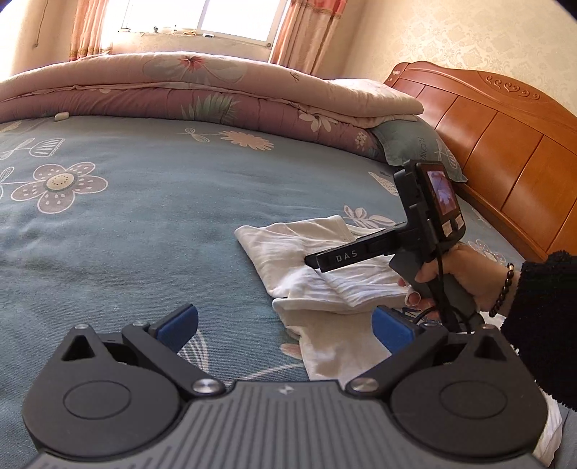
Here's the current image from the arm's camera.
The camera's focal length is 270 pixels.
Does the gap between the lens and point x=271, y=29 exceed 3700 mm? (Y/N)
N.
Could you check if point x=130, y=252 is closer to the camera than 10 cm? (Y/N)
N.
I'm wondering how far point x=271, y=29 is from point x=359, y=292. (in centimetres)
250.8 cm.
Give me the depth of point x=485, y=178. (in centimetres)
86.0 cm.
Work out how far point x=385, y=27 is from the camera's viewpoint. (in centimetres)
155.6 cm.
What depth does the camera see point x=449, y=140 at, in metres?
1.032 m.
